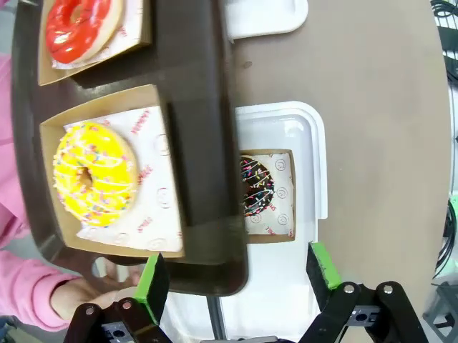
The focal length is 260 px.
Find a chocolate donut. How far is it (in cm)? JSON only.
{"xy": [256, 178], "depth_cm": 36.3}
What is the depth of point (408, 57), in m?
0.32
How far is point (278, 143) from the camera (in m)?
0.38
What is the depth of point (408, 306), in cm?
7.3
